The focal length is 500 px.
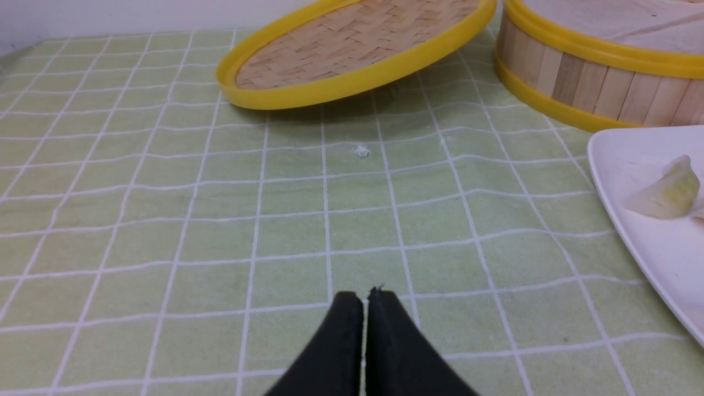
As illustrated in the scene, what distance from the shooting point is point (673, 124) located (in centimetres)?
38.3

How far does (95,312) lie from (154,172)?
0.130m

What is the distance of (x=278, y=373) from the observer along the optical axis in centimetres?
25.8

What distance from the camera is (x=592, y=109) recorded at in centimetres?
40.2

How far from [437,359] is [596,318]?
8.95 inches

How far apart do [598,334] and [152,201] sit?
0.301 meters

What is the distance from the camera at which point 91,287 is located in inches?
11.94

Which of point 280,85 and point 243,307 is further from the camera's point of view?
point 280,85

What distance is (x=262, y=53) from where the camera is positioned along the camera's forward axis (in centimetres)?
52.6

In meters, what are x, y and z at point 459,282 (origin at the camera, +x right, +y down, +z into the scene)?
(0.063, 0.048, 0.297)

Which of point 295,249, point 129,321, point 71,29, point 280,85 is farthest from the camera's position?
point 71,29

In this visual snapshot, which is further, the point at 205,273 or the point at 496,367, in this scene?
the point at 205,273

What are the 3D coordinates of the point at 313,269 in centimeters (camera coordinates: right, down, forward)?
(-2.5, 4.1, 30.8)

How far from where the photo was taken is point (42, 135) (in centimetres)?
43.0

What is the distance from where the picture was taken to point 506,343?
0.874ft

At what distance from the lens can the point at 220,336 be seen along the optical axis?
0.902 ft

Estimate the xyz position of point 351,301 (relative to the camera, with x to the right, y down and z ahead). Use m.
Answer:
(-0.001, 0.021, 0.107)

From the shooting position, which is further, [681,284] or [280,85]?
[280,85]

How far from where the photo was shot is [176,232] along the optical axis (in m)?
0.337

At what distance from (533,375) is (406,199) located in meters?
0.144

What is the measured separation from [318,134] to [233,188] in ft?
0.297

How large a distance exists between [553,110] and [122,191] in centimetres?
35.1

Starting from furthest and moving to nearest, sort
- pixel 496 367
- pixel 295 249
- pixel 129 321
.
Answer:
1. pixel 295 249
2. pixel 129 321
3. pixel 496 367
